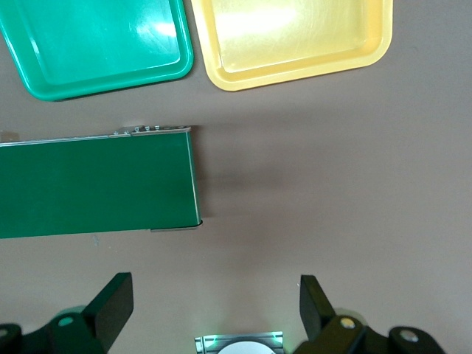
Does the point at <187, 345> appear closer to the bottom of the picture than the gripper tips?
Yes.

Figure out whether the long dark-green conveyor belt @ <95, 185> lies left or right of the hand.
Left, I think.

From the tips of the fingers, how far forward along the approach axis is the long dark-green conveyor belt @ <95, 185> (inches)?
Approx. 10.4 in.

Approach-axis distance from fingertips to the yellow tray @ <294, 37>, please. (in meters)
About 0.283 m.

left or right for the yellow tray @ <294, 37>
Easy: right.

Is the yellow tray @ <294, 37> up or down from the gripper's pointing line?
Shift up.

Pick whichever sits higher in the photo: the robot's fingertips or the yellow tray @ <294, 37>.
In the photo, the yellow tray @ <294, 37> appears higher than the robot's fingertips.

